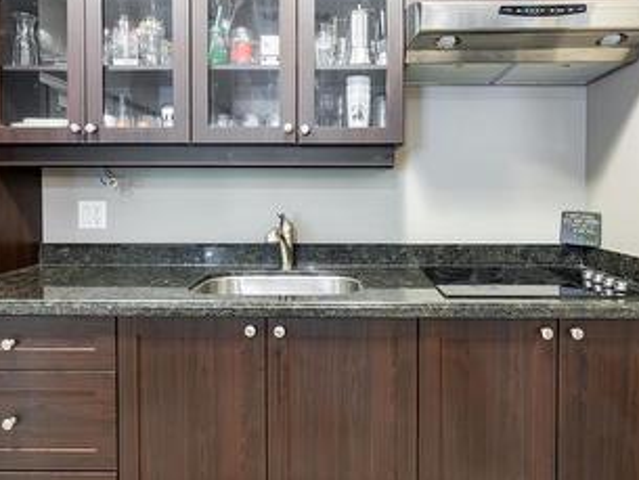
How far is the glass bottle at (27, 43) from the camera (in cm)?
156.4
